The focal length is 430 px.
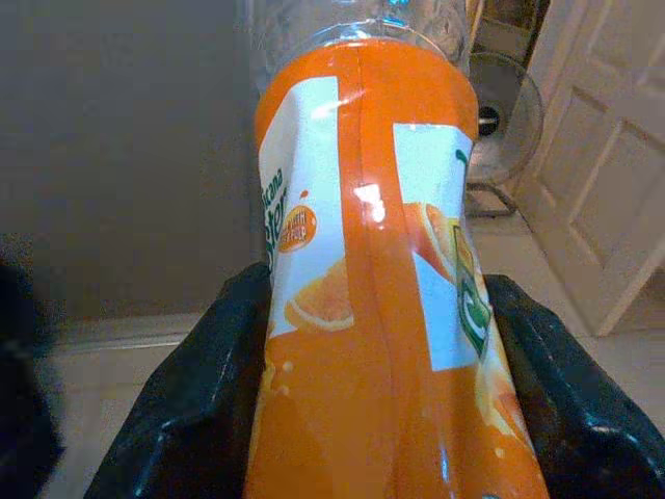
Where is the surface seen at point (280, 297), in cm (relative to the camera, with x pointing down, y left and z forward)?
(0.8, 0.9, 6.9)

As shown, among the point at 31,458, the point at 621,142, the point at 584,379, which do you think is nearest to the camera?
the point at 584,379

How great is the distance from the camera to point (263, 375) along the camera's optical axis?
6.7 cm

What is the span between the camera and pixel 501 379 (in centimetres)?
6.7

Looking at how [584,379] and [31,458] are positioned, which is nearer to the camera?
[584,379]

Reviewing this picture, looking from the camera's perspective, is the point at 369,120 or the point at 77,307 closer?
the point at 369,120

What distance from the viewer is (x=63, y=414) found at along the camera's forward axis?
2.699 ft

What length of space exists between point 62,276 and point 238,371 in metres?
0.937

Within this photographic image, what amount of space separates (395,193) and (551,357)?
0.035 meters

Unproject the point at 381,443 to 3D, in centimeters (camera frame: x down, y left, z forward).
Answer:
(2.7, -0.6, 5.8)

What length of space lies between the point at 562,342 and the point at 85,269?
94.1 centimetres

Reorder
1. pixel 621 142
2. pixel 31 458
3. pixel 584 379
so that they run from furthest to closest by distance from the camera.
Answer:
pixel 621 142 → pixel 31 458 → pixel 584 379

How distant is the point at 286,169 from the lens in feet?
0.260

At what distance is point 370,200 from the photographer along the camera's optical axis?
6.8 cm

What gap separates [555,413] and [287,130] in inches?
2.58

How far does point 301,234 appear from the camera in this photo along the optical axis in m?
0.070

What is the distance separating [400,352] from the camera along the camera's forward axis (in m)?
0.061

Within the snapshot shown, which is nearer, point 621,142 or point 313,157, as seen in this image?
point 313,157

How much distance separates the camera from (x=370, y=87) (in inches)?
3.00

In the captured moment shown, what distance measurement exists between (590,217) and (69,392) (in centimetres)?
130.5

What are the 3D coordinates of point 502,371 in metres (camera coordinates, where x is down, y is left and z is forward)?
(0.020, -0.027, 0.068)

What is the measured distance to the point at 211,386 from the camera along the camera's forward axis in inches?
2.37

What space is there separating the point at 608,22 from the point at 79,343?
1.517 m
